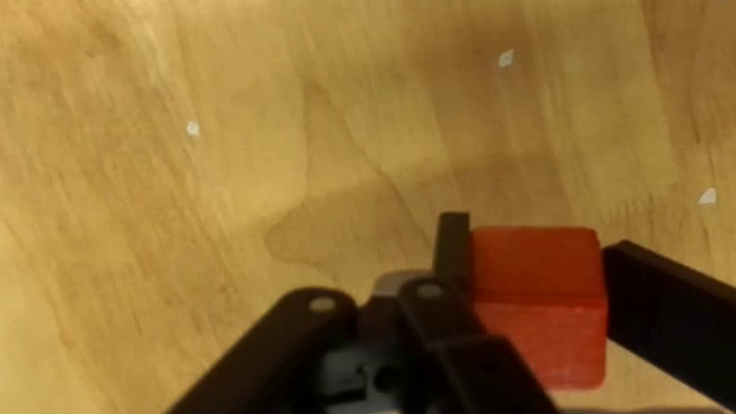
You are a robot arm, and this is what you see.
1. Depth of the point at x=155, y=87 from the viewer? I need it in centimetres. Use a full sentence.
The distance from the camera to the point at x=155, y=87 is 22.8 cm.
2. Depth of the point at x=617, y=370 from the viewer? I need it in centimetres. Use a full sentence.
The distance from the camera to the point at x=617, y=370 is 26.4 cm.
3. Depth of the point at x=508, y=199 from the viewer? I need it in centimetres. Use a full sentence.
The distance from the camera to the point at x=508, y=199 is 24.2 cm.
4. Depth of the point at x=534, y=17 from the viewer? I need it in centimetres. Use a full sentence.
The distance from the camera to the point at x=534, y=17 is 22.3 cm.
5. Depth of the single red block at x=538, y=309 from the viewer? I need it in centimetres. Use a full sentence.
The distance from the camera to the single red block at x=538, y=309 is 14.5 cm.
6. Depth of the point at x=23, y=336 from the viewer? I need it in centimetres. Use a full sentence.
The distance from the camera to the point at x=23, y=336 is 25.4 cm.
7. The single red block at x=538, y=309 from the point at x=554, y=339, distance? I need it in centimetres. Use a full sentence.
The distance of the single red block at x=538, y=309 from the point at x=554, y=339 is about 0.8 cm.
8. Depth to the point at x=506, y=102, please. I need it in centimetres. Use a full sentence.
In camera coordinates, the point at x=506, y=102 has a depth of 23.1 cm.
